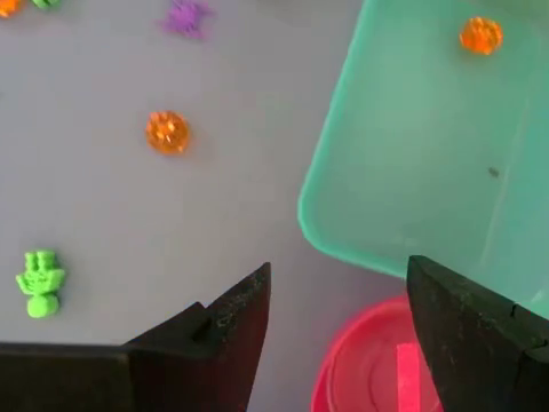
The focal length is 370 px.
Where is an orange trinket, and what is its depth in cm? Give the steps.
Position in the image: (480, 33)
Edge pixels: (460, 31), (502, 41)
Size in the image = sqrt((502 - 460)^2 + (41 - 31)^2) = 43 px
Real size ≈ 2.5 cm
Depth = focal length * real size / size in the image = 370 * 2.5 / 43 = 21.5 cm
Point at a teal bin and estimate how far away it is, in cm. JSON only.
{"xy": [464, 149], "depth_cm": 22.6}
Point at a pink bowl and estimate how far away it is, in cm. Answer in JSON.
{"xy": [386, 366], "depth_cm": 21.0}
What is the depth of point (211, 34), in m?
0.22
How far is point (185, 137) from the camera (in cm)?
21.1
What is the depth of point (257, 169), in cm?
21.7
